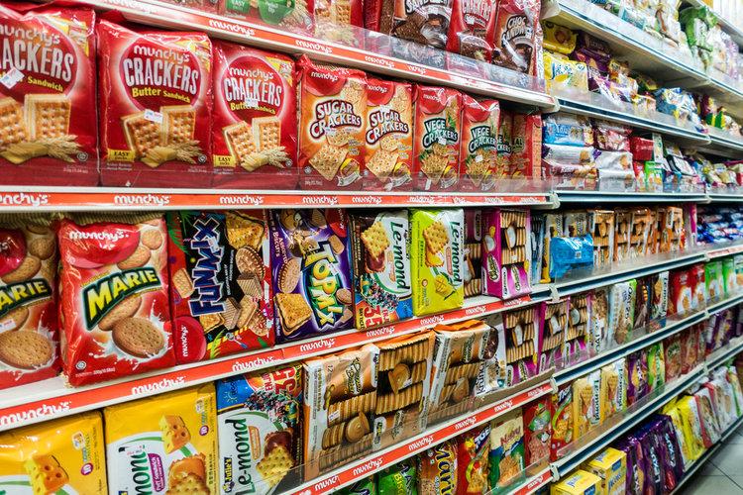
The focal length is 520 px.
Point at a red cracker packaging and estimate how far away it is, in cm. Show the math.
Position in the image: (113, 296)
Endpoints: (113, 377), (115, 215)
Size in pixels = √((115 - 113)² + (377 - 215)²) = 162 px
Physical size ≈ 23.4 cm
Depth = focal length × physical size / size in pixels = 520 × 23.4 / 162 = 75.1 cm
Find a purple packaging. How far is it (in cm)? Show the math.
Position in the image: (310, 272)
Endpoints: (308, 210), (311, 336)
Size in pixels = √((311 - 308)² + (336 - 210)²) = 126 px
Physical size ≈ 23.6 cm
Depth = focal length × physical size / size in pixels = 520 × 23.6 / 126 = 97.4 cm
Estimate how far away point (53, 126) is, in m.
0.696
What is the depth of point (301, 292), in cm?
96.0
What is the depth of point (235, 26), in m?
0.841
